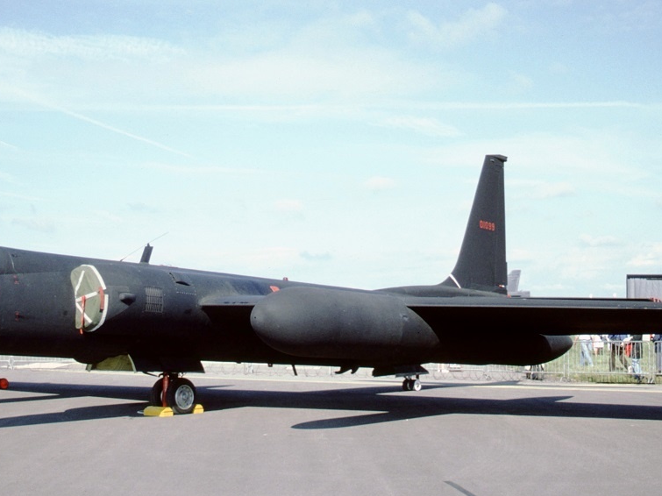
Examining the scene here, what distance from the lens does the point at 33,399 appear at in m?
17.7

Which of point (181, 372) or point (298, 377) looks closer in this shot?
point (181, 372)

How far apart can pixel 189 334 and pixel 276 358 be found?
2.19 meters

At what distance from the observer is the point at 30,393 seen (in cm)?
1919

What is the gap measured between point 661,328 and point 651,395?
7074 mm

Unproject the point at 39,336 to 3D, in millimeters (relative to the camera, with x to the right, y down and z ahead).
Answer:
(-4353, 1319, 12749)

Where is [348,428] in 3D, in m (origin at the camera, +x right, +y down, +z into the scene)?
(0.24, 2.63, 12.71)

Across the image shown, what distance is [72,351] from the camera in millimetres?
13635

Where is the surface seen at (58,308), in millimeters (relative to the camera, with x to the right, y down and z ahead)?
(-4135, 918, 13006)

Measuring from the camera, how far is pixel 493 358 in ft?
54.0

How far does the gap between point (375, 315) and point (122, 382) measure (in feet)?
43.5

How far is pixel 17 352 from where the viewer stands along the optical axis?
12683 millimetres

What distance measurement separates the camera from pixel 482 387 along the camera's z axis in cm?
2357

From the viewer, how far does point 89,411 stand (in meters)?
15.0

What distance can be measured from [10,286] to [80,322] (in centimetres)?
128

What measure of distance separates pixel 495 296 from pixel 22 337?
9.36 metres

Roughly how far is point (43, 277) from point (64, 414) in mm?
2778

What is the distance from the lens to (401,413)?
15108 mm

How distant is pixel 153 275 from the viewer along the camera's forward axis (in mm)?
14596
